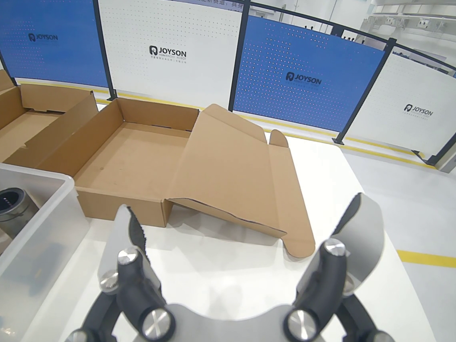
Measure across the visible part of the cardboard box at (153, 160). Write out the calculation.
Physical size ≈ 47.7 cm
Edge pixels: (63, 143), (300, 189)
Size in the image = sqrt((300 - 63)^2 + (189 - 143)^2) = 241 px
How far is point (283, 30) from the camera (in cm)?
175.8
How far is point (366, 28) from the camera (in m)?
2.234
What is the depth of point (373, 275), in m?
0.310
